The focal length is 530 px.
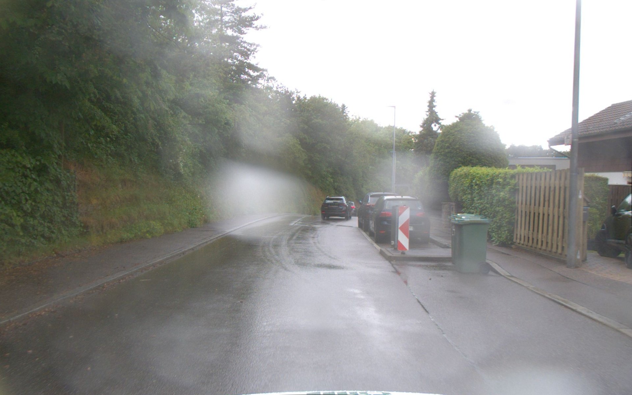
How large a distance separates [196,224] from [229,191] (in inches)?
380

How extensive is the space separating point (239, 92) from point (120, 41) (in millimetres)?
34760

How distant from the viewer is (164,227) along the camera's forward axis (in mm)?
17204

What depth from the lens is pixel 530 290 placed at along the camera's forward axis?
8.74 metres

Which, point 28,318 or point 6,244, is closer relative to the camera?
point 28,318

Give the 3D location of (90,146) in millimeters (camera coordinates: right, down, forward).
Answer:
(-6169, -1220, 14215)

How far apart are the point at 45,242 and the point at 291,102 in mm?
59676

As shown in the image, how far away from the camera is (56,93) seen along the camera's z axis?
433 inches

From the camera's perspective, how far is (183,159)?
2125 centimetres

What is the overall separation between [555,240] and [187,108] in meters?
18.2

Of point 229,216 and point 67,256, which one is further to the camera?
point 229,216

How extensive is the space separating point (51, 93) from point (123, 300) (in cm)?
732

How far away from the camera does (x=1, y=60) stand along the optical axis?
29.1 feet

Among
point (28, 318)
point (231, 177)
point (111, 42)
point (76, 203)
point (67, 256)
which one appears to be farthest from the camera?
point (231, 177)

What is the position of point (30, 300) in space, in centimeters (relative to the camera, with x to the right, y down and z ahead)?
(-380, 132, 695)

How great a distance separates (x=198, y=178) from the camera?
24175 mm

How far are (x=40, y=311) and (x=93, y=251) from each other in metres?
5.92

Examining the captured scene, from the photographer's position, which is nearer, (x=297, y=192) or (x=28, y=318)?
(x=28, y=318)

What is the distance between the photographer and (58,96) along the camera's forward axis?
1139cm

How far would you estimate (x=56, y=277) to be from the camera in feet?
28.5

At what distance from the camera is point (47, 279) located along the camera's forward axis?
8396 millimetres

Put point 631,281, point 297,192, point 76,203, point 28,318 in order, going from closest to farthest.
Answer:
point 28,318, point 631,281, point 76,203, point 297,192

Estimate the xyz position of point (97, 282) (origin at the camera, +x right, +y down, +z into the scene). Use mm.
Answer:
(-3571, 1343, 8504)
